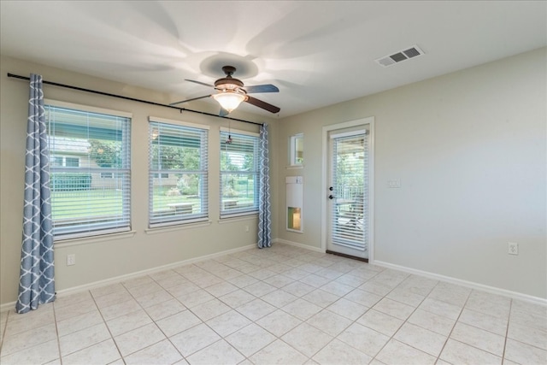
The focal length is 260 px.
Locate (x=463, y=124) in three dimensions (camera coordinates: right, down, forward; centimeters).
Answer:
(229, -70, 308)

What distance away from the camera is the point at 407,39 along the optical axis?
240cm

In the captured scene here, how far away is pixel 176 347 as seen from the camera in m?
2.02

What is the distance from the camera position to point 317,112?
15.4 feet

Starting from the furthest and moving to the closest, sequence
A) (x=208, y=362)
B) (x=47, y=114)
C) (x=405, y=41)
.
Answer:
(x=47, y=114)
(x=405, y=41)
(x=208, y=362)

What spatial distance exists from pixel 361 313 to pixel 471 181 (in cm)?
203

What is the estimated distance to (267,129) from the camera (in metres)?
5.01

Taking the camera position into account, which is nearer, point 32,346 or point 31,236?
point 32,346

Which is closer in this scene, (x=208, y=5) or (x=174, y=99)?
(x=208, y=5)

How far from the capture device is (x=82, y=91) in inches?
120

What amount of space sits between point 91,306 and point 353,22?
12.2 ft

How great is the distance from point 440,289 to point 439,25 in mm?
2799

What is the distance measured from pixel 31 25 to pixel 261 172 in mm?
3478

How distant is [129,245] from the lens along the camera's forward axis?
3.43 m

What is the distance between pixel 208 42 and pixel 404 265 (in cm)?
370

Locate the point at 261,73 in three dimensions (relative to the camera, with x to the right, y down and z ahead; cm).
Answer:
(-15, -132, 309)

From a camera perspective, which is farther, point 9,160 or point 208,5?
point 9,160

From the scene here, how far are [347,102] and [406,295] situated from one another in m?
2.93

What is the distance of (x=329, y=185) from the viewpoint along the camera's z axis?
181 inches

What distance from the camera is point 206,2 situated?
189cm

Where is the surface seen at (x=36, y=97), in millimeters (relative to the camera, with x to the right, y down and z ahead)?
(-2471, -882, 2666)

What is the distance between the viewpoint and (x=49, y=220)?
2734 mm

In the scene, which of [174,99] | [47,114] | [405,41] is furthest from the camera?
[174,99]
